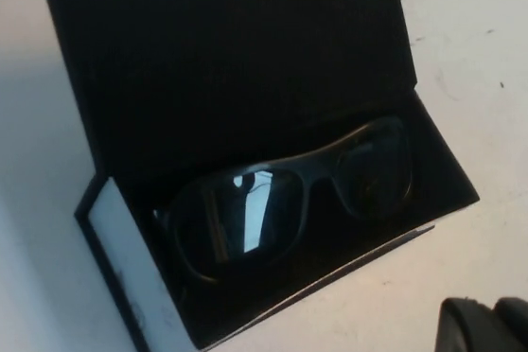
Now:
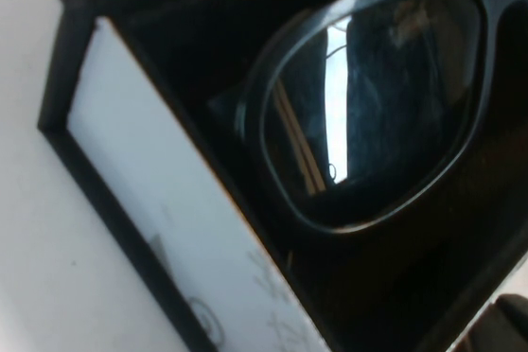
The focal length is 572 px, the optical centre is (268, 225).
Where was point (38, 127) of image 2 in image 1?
[74, 215]
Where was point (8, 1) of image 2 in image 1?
[68, 155]
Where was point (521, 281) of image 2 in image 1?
[329, 331]
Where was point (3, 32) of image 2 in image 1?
[64, 170]
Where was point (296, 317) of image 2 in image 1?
[170, 304]
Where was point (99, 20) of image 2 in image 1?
[109, 177]
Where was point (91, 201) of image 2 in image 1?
[92, 252]
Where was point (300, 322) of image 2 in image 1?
[171, 306]
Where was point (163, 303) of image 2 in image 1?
[119, 305]
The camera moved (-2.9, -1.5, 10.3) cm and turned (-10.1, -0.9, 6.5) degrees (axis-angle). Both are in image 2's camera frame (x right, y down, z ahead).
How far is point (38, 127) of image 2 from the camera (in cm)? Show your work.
Same point in image 1: (74, 215)
Lens distortion: small
With the camera's turn undone = (74, 215) rotated by (10.1, 0.9, -6.5) degrees = (75, 135)
Shift in x = 75 - 38 = 37 px
Pixels from centre = 75 - 268 = -193 px
Depth = (focal length × move right - pixels from centre × move ahead) / shift = (572 × (-2.9) - (-193) × 10.3) / 37 = (-1658.8 - (-1987.9)) / 37 = 329.1 / 37 = 8.9 cm
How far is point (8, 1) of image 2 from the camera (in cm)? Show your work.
Same point in image 1: (68, 155)
Lens distortion: small
With the camera's turn undone = (68, 155) rotated by (10.1, 0.9, -6.5) degrees = (59, 74)
Shift in y = 74 - 1 = 73 px
Pixels from centre = 74 - 225 = -151 px
Depth = (focal length × move down - pixels from centre × move ahead) / shift = (572 × (-1.5) - (-151) × 10.3) / 73 = (-858 - (-1555.3)) / 73 = 697.3 / 73 = 9.6 cm
